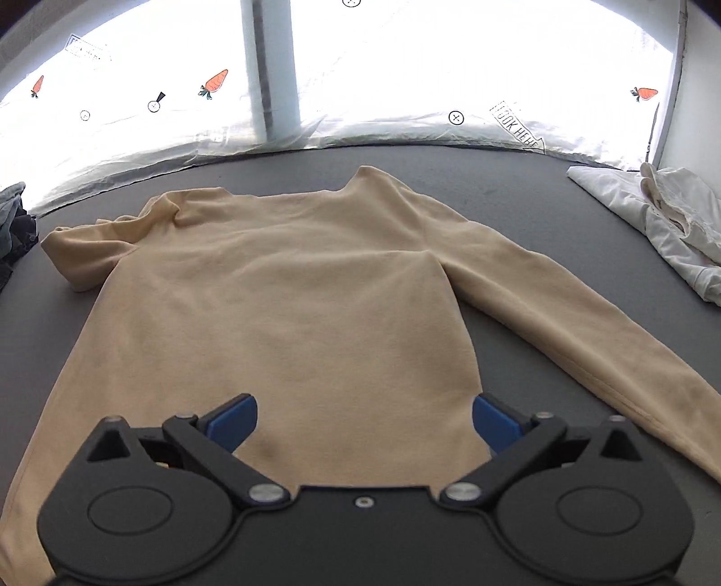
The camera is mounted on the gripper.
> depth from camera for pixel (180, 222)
36.0 cm
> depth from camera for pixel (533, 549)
3.8 cm
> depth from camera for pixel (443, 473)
17.7 cm
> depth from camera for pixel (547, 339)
23.1 cm
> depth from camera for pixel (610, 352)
22.7 cm
